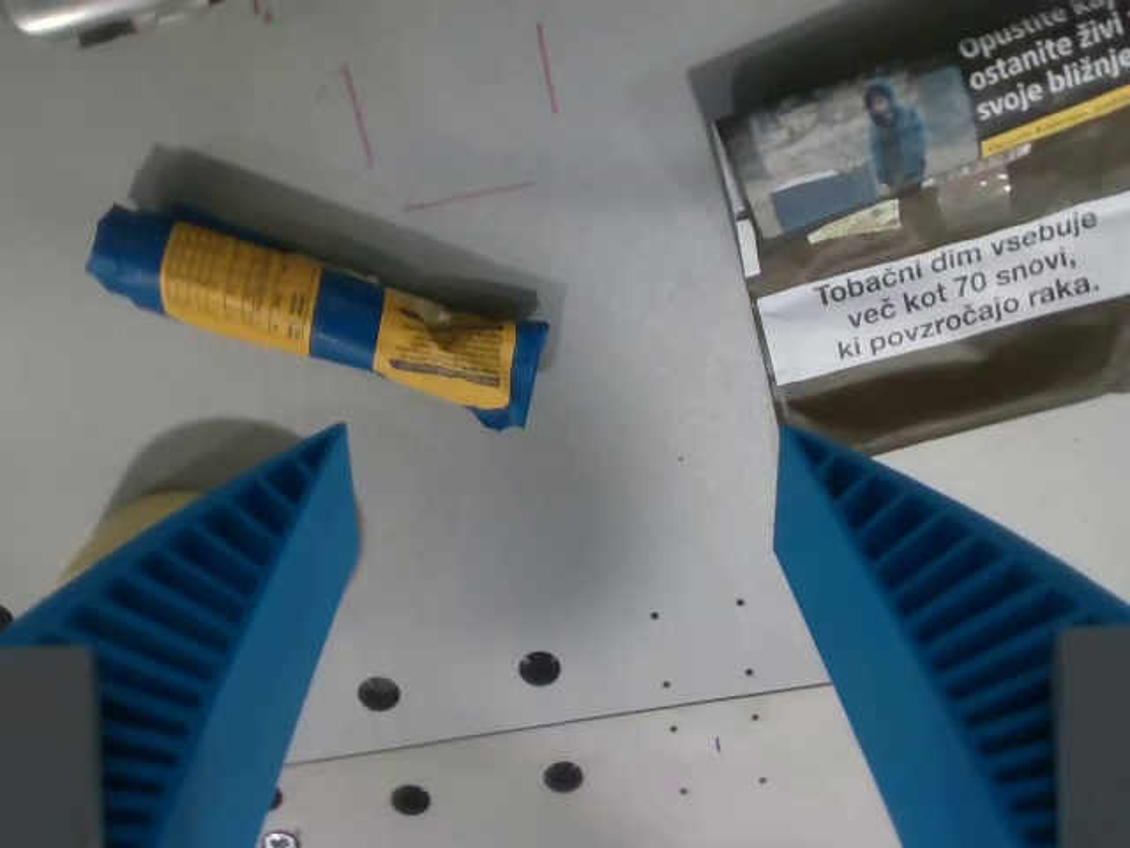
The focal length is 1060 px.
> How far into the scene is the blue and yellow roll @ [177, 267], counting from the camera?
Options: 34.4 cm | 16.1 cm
34.4 cm
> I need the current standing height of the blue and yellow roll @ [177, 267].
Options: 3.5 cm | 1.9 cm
3.5 cm
